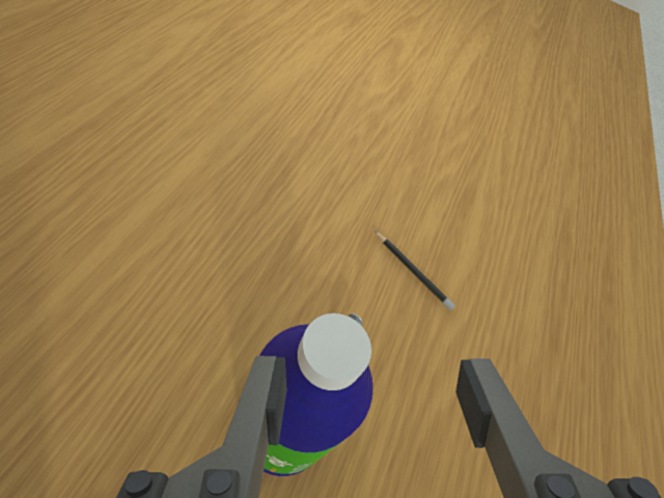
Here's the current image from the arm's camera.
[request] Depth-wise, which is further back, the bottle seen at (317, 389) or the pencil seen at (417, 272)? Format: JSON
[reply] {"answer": "pencil"}
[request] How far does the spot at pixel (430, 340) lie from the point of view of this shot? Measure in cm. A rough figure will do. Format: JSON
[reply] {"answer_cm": 38}
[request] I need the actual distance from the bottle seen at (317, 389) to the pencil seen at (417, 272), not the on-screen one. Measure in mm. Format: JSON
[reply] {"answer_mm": 241}
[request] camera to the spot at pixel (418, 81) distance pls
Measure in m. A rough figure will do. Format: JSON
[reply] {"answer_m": 0.61}
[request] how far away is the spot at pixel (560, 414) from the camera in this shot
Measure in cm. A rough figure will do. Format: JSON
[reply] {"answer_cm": 37}
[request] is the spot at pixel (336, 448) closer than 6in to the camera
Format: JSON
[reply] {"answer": false}
